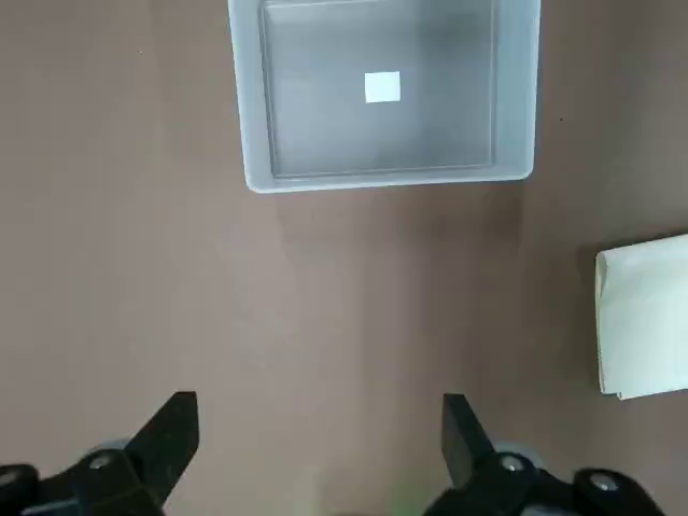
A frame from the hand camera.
Identify whichever of the spot at pixel (262, 41) and the spot at pixel (188, 459) lies farther from the camera. the spot at pixel (262, 41)
Checking: how far is the spot at pixel (262, 41) from the cloth @ (644, 318)? No need to be exact. 25 in
How far off is the cloth @ (644, 318) from whoever took this picture? No need to be exact. 23 in
For this image, determine the depth of the spot at pixel (84, 87). No need to be exact. 21 in
If I'm looking through this camera, how far away is the spot at pixel (500, 317)? No need to be exact. 24 in
is the spot at pixel (330, 86) further away than 30 in from cam no
